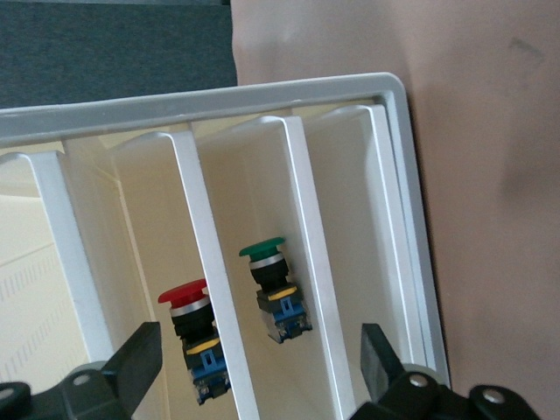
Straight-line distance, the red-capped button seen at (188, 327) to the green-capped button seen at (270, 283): 6.9 centimeters.
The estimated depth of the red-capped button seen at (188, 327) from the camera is 23.2 centimeters.
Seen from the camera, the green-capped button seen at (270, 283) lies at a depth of 26.5 centimeters.
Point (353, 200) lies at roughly 27.7 centimeters from the camera.
